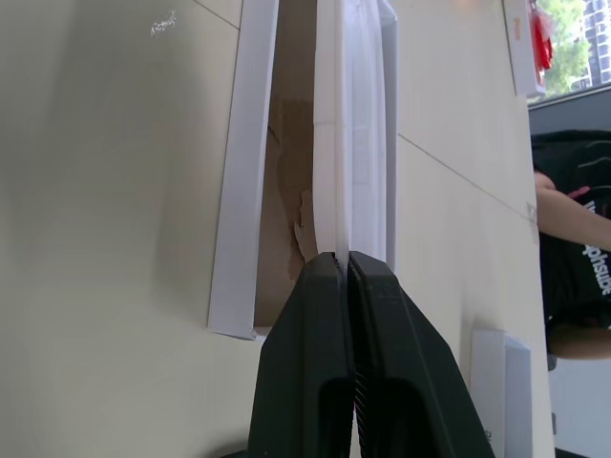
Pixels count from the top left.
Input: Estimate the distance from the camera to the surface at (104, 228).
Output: 0.110 m
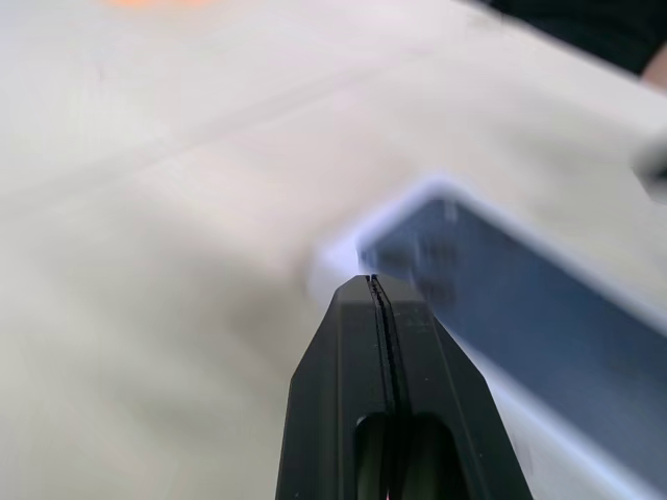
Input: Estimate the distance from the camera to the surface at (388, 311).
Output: 0.073 m
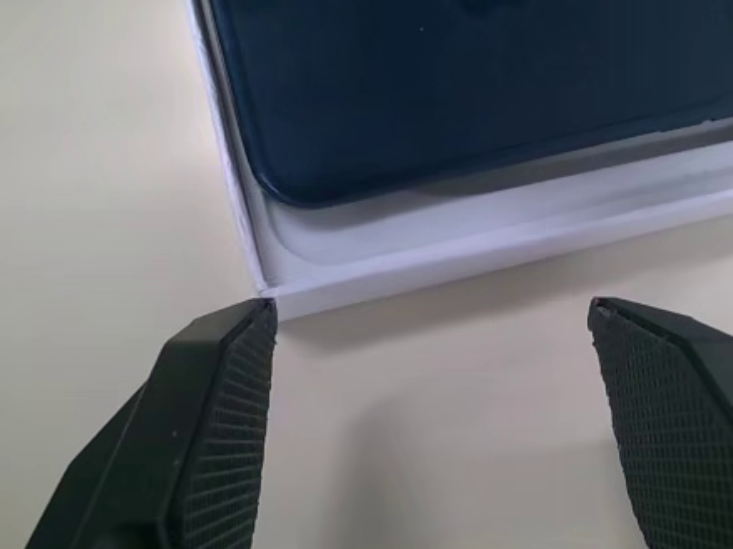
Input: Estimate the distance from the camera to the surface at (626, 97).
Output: 0.132 m
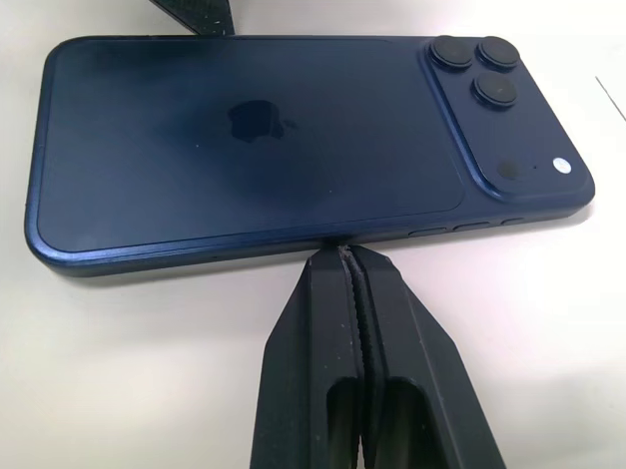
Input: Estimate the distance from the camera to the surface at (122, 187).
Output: 0.089 m
